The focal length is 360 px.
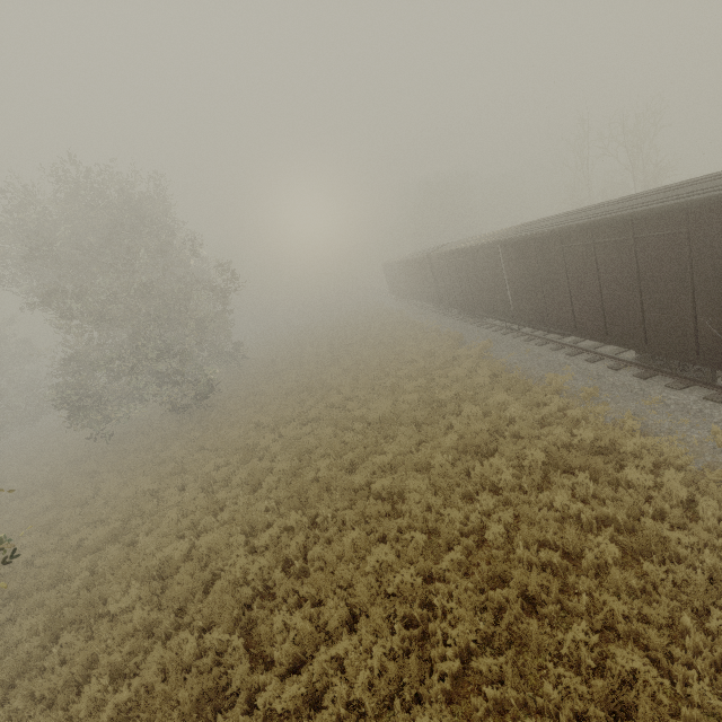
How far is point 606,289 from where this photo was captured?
33.4 ft

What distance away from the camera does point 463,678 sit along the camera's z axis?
219 inches

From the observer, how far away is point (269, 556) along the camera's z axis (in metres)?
8.48

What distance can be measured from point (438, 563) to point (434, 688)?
8.33 ft

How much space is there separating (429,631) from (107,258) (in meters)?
23.5

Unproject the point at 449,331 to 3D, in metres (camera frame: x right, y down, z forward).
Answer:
(5.40, -1.82, 22.02)

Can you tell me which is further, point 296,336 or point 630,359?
point 296,336

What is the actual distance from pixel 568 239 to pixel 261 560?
12.3m

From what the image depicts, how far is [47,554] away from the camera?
12.8m

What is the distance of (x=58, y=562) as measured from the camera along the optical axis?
36.7ft

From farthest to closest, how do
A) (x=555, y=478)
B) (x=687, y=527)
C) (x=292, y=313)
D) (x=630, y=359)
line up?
(x=292, y=313) → (x=630, y=359) → (x=555, y=478) → (x=687, y=527)

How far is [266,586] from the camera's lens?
8469 millimetres

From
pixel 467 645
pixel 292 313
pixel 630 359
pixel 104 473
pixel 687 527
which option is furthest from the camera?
pixel 292 313

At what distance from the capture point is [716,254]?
7.11 metres

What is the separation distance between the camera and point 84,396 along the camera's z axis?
2052 centimetres

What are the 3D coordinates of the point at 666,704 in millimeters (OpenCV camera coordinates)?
(3886, 4375, 4598)

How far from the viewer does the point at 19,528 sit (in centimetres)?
1552

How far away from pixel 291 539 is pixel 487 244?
44.8ft

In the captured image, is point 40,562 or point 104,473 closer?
point 40,562

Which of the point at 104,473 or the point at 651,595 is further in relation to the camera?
the point at 104,473

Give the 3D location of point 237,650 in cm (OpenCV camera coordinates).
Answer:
(-238, 557, 695)

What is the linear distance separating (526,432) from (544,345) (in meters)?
6.76
